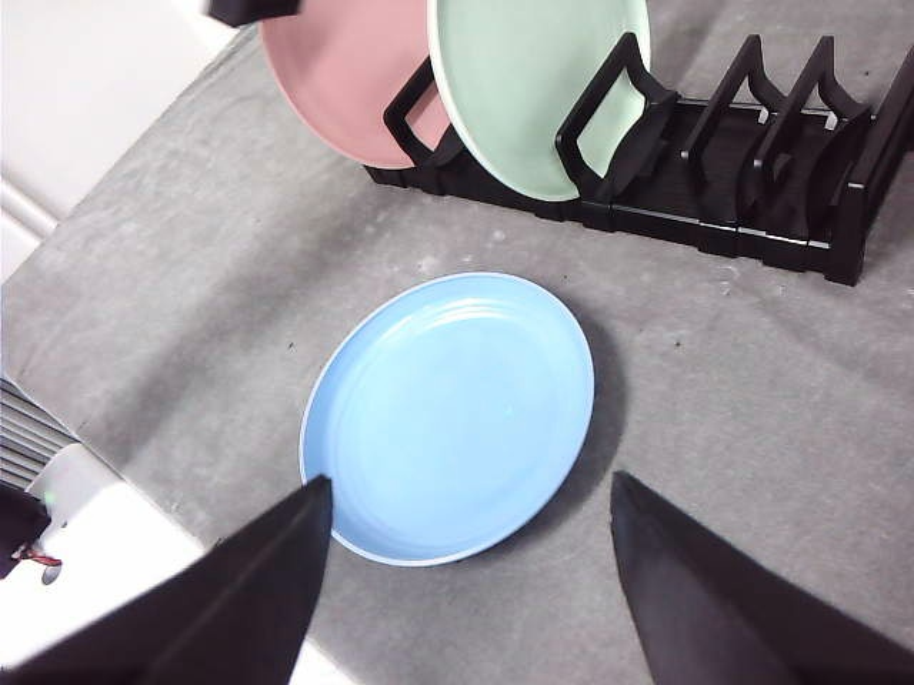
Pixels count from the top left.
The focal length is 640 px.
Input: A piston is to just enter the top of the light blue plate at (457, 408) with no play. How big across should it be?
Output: 188 mm
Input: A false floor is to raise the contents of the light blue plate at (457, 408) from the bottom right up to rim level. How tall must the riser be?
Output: 20 mm
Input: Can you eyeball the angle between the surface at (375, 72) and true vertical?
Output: 24°
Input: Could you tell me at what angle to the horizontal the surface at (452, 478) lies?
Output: 3°
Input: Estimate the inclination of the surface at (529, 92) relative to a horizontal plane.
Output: 72°
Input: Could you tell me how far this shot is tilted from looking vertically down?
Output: 41°
